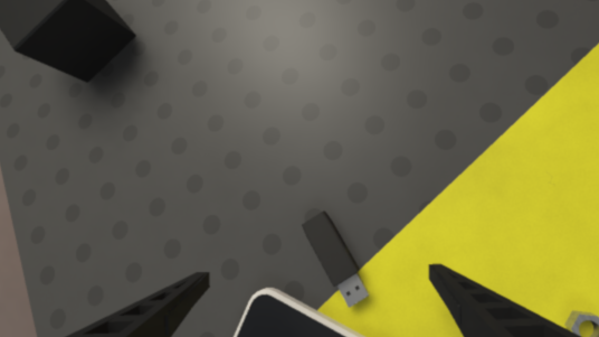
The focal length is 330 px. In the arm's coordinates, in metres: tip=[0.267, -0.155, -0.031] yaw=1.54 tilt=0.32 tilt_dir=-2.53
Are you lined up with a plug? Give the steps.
Plug: at (335, 258)
Where the gripper would land: (330, 268)
Gap right in the picture ≈ 0.003 m
Gap up in the picture ≈ 0.005 m
Picture right, in the arm's axes = (cos(yaw), sin(yaw)) = (cos(1.54), sin(1.54)) = (0.031, 1.000)
Picture up, in the arm's axes = (-sin(yaw), cos(yaw)) = (-1.000, 0.031)
Move = gap right × picture right + gap up × picture up = 0.003 × (0.031, 1.000) + 0.005 × (-1.000, 0.031) = (-0.005, 0.003) m
Goal = tip + move = (0.267, -0.155) + (-0.005, 0.003) = (0.262, -0.152) m
Distance to move = √((-0.005)² + 0.003²) = 0.006 m
Lined up (within 0.02 m)? 0.006 < 0.02, so yes
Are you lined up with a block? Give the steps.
Block: at (58, 19)
Where the gripper would land: (330, 268)
Gap right in the picture ≈ -0.157 m
Gap up in the picture ≈ 0.145 m
Picture right, in the arm's axes = (cos(yaw), sin(yaw)) = (cos(1.54), sin(1.54)) = (0.031, 1.000)
Picture up, in the arm's axes = (-sin(yaw), cos(yaw)) = (-1.000, 0.031)
Move = gap right × picture right + gap up × picture up = -0.157 × (0.031, 1.000) + 0.145 × (-1.000, 0.031) = (-0.150, -0.153) m
Goal = tip + move = (0.267, -0.155) + (-0.150, -0.153) = (0.117, -0.308) m
Distance to move = √((-0.150)² + (-0.153)²) = 0.214 m
Lined up (within 0.02 m)? 0.214 ≥ 0.02, so no
